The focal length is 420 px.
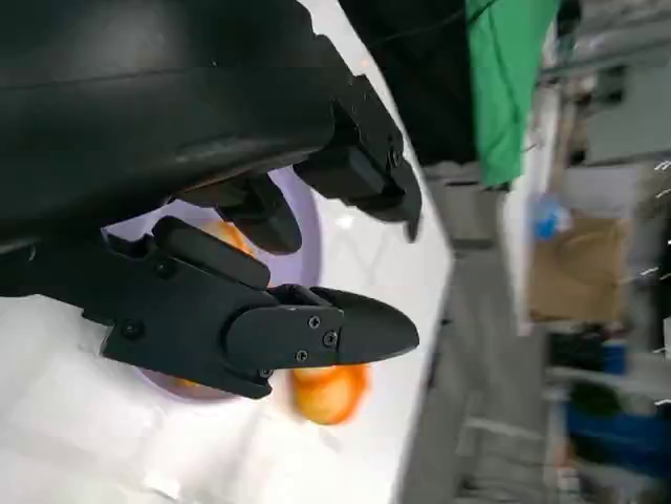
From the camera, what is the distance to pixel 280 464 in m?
0.360

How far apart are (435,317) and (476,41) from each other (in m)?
0.434

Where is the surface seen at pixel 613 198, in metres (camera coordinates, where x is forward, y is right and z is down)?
(5.166, 3.445, -0.694)

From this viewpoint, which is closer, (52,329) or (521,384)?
(52,329)

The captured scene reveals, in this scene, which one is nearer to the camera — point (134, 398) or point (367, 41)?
point (134, 398)

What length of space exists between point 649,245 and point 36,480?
6.123 metres

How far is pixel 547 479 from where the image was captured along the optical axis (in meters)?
3.601

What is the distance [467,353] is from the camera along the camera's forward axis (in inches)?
115.72

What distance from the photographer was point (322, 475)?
41.4cm

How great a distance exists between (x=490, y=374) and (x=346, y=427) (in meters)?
3.285

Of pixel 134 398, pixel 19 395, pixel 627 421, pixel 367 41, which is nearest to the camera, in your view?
pixel 19 395

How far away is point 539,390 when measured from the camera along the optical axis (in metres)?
5.184

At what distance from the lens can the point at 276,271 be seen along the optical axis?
0.347 meters

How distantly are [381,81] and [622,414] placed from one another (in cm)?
552.4

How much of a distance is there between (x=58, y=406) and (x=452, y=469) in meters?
3.013

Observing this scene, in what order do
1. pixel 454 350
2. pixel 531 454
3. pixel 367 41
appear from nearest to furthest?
1. pixel 367 41
2. pixel 454 350
3. pixel 531 454

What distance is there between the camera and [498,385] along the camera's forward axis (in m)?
3.595

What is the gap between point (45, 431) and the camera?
0.206 m

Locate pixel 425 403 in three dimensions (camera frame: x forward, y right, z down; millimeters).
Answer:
(2353, 480, 859)

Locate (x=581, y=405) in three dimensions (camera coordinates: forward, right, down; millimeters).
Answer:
(4856, 2854, 1813)

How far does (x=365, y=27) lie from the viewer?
0.626m

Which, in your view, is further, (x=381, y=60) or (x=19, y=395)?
(x=381, y=60)

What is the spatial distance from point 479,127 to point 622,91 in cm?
60.8
